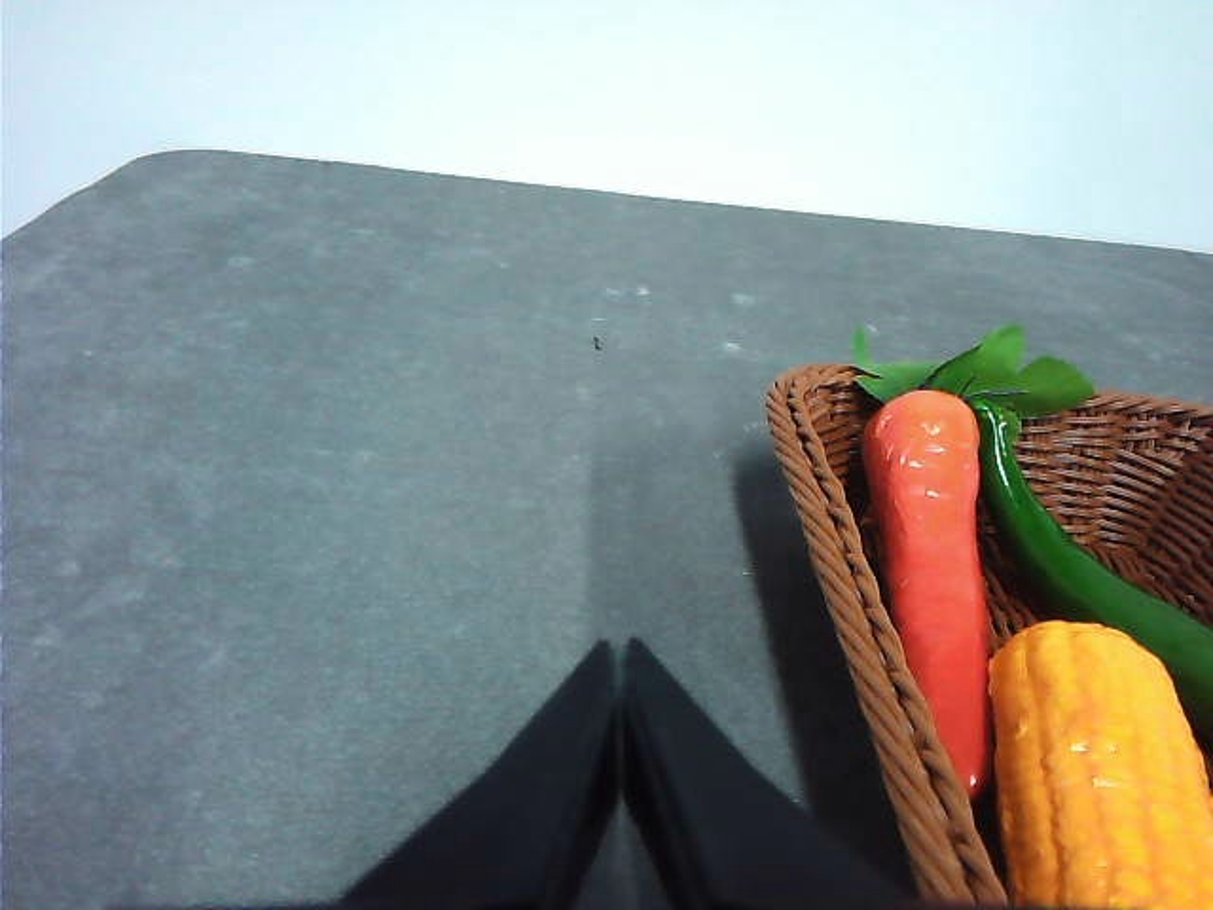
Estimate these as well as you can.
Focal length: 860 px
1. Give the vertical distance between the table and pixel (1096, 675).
6.2 cm
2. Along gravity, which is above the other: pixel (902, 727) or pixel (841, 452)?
Pixel (902, 727)
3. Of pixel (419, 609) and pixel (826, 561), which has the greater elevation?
Pixel (826, 561)
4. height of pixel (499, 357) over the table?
0.0 cm
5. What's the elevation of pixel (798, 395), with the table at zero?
6.8 cm
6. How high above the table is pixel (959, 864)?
6.1 cm
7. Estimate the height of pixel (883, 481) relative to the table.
5.4 cm
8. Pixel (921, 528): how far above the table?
5.1 cm
